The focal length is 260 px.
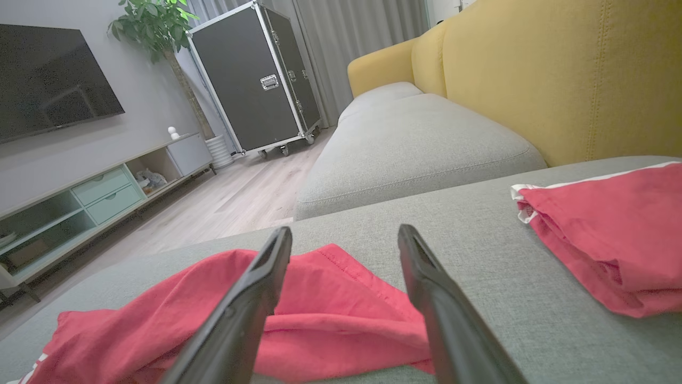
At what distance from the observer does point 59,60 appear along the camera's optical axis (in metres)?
1.85

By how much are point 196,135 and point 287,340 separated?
3.10m

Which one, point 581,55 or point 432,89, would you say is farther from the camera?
point 432,89

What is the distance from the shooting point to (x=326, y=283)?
214 millimetres

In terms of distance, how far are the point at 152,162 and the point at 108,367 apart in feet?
9.39

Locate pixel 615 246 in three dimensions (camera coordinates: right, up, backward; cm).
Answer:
(17.8, -2.1, -16.4)

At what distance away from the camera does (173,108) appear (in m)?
2.97

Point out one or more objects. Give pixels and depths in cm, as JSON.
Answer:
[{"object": "red garment", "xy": [330, 304], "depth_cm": 21.1}, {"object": "black wheeled case", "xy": [261, 80], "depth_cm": 236.8}]

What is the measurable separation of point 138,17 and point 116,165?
1.67 m

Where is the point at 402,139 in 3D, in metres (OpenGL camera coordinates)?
(0.159, 0.194, -0.685)

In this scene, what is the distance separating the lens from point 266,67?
91.18 inches

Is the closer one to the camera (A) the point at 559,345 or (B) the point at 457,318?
(B) the point at 457,318

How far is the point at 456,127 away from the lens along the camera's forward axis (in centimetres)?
67.7

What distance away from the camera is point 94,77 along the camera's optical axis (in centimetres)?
209.1

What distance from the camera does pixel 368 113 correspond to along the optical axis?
4.019ft

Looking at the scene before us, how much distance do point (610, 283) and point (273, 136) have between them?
2717mm

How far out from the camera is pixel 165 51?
9.043 feet

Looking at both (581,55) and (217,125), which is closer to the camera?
(581,55)
